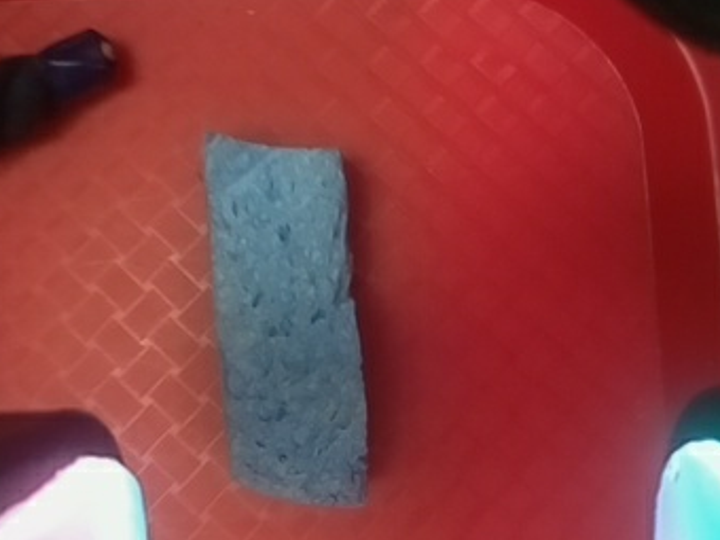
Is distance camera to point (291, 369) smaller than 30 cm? yep
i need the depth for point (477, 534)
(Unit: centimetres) Looking through the camera, point (477, 534) is about 14.8 cm away.
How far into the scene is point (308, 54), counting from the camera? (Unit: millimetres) Along the camera's viewing axis, point (308, 54) is 151 mm out.
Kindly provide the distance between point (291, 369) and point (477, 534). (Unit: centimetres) The straight-line distance between point (291, 369) and point (477, 534) is 5.5 cm.
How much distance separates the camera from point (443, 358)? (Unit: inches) The distance between the lens and point (443, 358) is 5.9 in.
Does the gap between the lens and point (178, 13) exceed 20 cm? nope
